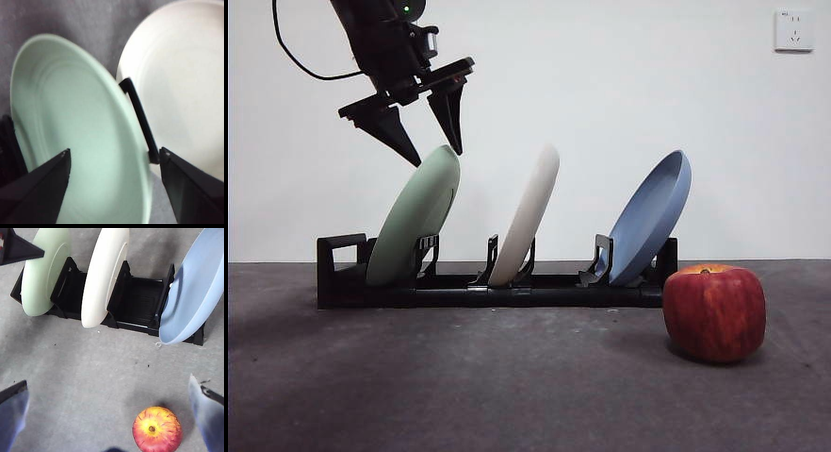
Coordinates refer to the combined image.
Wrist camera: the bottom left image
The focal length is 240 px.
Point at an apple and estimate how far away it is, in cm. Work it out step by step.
Location: (157, 431)
Edge pixels: (132, 431), (181, 431)
Size in the image = 181 − 132 = 49 px
True size ≈ 7.0 cm
Depth = focal length × true size ÷ size in the image = 240 × 7.0 ÷ 49 = 34.3 cm
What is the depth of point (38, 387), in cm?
50.4
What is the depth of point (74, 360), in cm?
49.8
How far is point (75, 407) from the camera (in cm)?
46.1
